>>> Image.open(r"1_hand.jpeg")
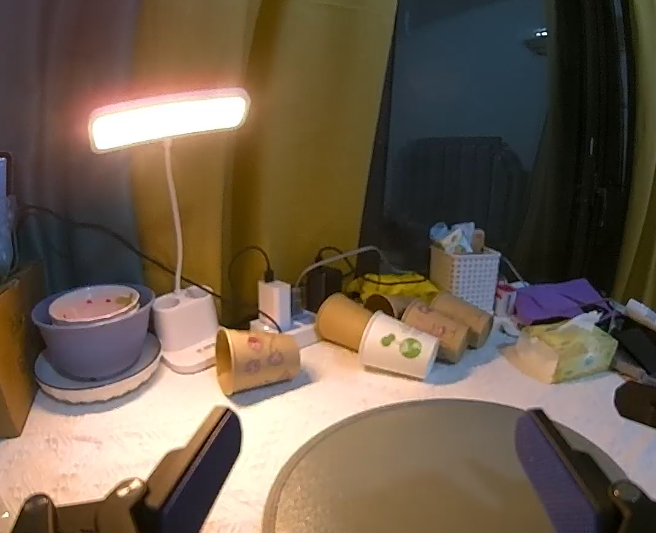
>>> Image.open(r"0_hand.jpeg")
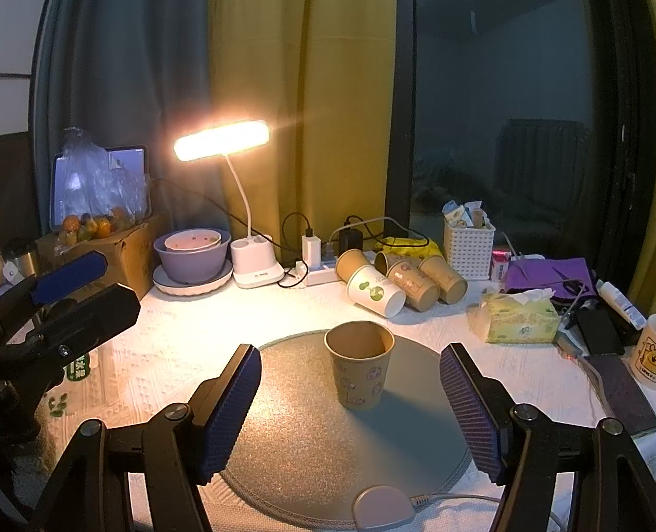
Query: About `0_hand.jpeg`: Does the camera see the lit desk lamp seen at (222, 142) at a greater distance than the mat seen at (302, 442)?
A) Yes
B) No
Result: A
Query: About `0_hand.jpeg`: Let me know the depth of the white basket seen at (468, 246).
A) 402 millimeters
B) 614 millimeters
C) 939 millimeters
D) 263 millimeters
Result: B
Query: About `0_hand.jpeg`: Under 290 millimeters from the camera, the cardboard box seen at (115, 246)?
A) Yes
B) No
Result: B
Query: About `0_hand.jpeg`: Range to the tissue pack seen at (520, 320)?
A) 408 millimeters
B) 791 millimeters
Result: A
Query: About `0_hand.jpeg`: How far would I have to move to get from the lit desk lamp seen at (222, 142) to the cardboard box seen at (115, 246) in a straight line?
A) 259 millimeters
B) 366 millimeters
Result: A
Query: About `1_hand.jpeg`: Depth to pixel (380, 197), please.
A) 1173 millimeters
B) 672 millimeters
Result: B
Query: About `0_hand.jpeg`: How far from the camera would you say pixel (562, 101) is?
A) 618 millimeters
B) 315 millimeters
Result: A
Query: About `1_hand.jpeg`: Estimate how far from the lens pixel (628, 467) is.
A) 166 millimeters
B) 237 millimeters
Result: B
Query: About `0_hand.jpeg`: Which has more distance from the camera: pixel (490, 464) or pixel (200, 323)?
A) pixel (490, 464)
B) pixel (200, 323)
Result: B
